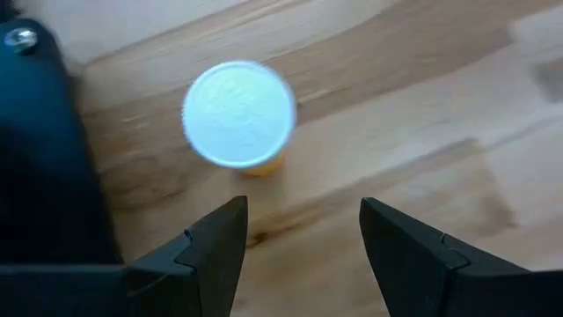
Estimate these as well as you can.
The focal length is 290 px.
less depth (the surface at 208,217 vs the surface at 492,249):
surface at 208,217
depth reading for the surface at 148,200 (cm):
13
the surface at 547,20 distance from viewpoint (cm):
14
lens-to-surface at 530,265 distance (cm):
13
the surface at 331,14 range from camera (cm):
14
